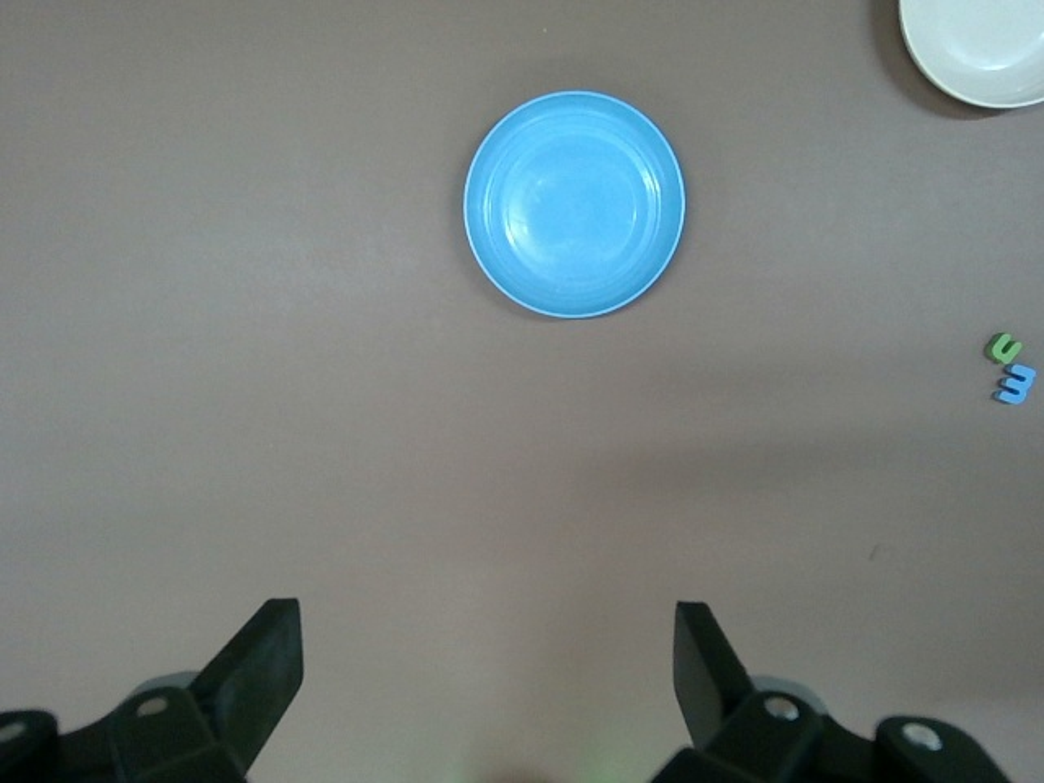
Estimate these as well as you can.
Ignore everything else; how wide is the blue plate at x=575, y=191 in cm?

19.9 centimeters

